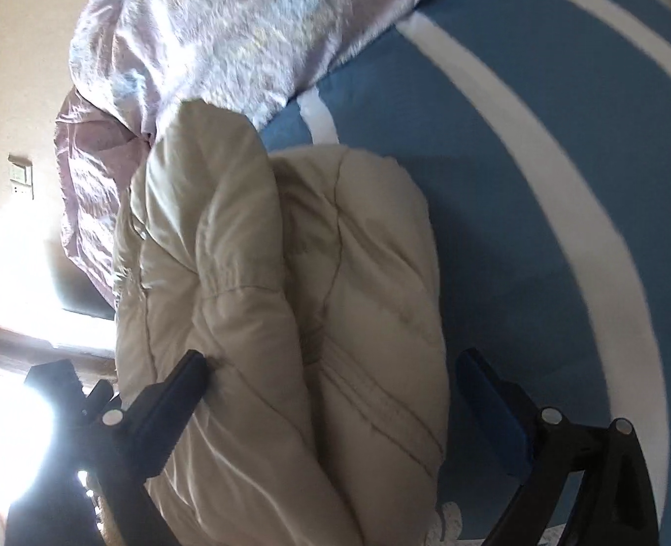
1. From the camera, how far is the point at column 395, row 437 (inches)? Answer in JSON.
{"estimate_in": 3.4}
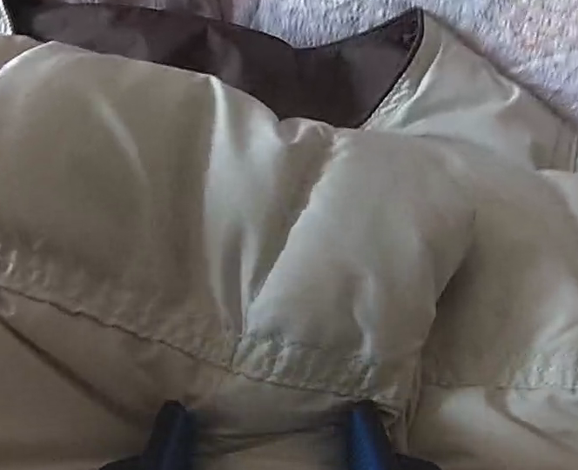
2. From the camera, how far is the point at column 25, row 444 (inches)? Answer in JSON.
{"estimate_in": 3.6}
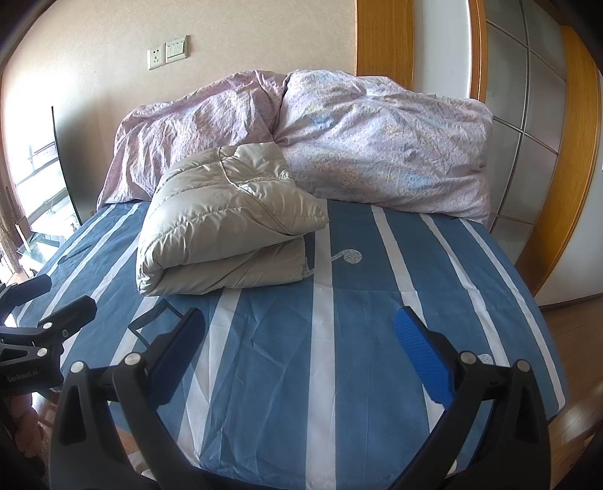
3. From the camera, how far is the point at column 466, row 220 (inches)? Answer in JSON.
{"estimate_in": 19.8}
